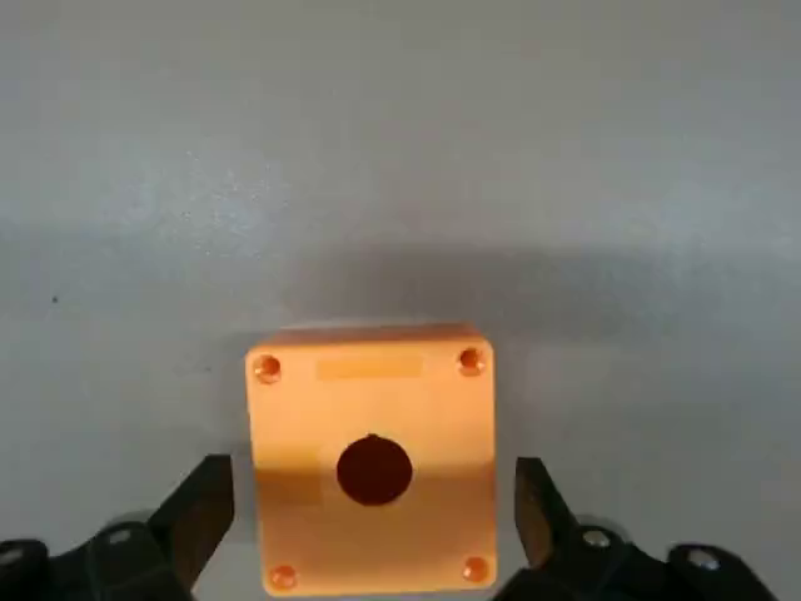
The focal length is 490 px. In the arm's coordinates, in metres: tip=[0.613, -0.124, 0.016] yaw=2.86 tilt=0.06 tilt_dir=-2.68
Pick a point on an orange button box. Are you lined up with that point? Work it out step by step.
Orange button box: pixel (372, 413)
Going straight down, the gripper lands at: (376, 464)
Gap right in the picture ≈ -0.001 m
Gap up in the picture ≈ 0.021 m
Picture right, in the arm's axes = (cos(yaw), sin(yaw)) = (cos(2.86), sin(2.86)) = (-0.961, 0.278)
Picture up, in the arm's axes = (-sin(yaw), cos(yaw)) = (-0.278, -0.961)
Move = gap right * picture right + gap up * picture up = -0.001 * (-0.961, 0.278) + 0.021 * (-0.278, -0.961) = (-0.005, -0.020) m
New position = tip + move = (0.613, -0.124) + (-0.005, -0.020) = (0.608, -0.144) m
Distance to move = sqrt((-0.005)^2 + (-0.020)^2) = 0.021 m
Lined up (within 0.02 m)? 0.021 >= 0.02, so no
